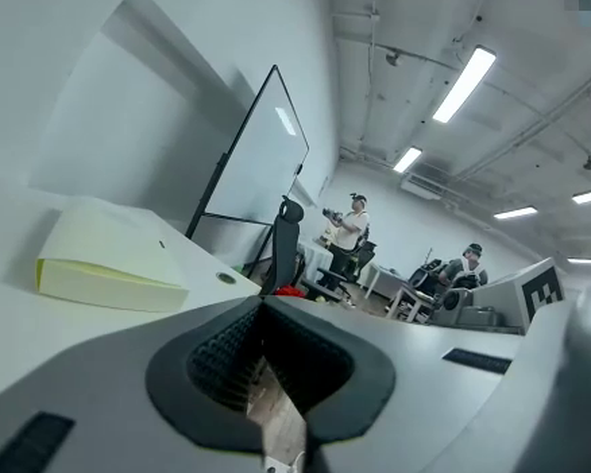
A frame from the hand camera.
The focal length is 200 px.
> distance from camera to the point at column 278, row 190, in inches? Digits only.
67
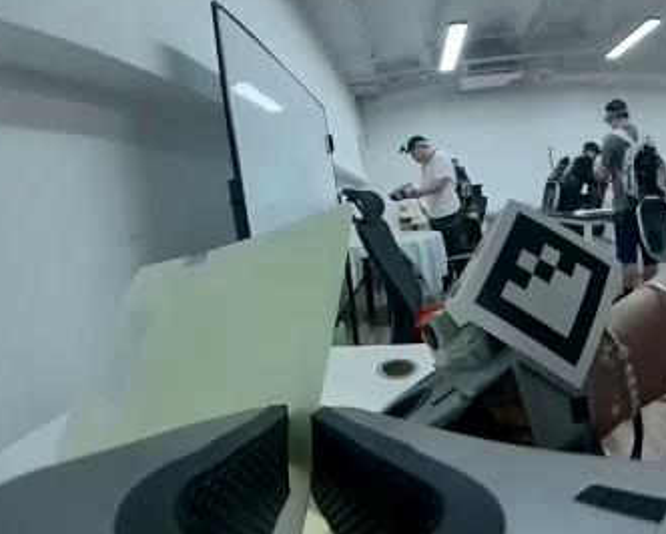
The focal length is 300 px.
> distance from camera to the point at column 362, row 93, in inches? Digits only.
176
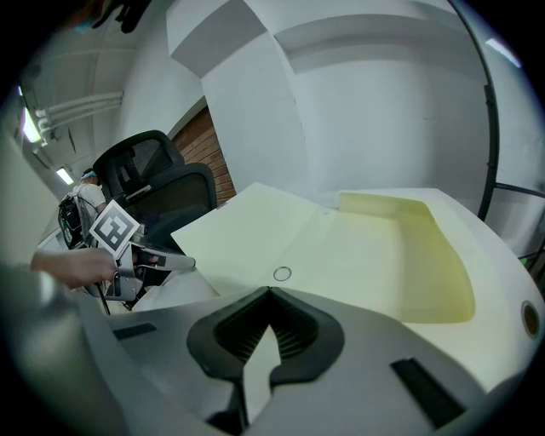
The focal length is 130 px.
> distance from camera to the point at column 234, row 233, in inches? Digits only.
11
